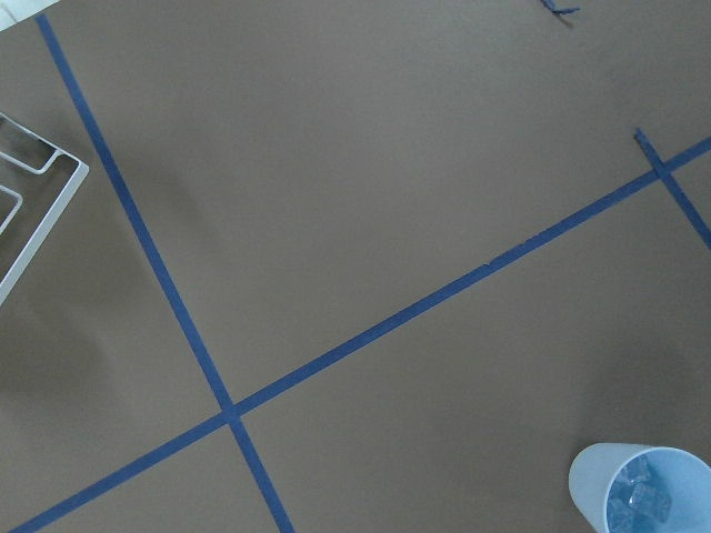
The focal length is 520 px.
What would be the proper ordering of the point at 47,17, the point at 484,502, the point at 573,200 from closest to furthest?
1. the point at 484,502
2. the point at 573,200
3. the point at 47,17

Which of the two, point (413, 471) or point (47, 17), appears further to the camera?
point (47, 17)

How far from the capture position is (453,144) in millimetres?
434

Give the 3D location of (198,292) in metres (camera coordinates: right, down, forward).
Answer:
(-0.127, 0.019, 0.417)

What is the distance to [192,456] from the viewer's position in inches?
15.57

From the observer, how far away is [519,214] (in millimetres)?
422

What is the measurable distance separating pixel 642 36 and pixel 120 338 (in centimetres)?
50.9

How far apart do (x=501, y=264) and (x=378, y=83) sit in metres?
0.186

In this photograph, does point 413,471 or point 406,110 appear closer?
point 413,471

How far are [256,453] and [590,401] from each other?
0.259 m

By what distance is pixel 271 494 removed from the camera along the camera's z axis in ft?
1.278

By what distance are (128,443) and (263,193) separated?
22.3cm

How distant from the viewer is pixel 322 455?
1.292ft

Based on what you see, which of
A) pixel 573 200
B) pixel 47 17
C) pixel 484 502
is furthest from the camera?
pixel 47 17

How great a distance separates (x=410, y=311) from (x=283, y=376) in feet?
0.368

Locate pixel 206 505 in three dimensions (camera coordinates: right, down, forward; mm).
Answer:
(-113, 178, 389)

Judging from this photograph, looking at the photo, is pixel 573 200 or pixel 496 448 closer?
pixel 496 448

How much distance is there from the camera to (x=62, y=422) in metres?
0.402

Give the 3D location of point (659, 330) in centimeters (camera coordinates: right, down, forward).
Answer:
(23.8, 4.8, 40.4)

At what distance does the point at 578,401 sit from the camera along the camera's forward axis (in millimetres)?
397

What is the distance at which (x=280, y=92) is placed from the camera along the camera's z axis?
44.5 cm

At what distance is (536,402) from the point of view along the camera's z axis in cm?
39.7

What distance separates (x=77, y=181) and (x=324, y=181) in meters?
0.206
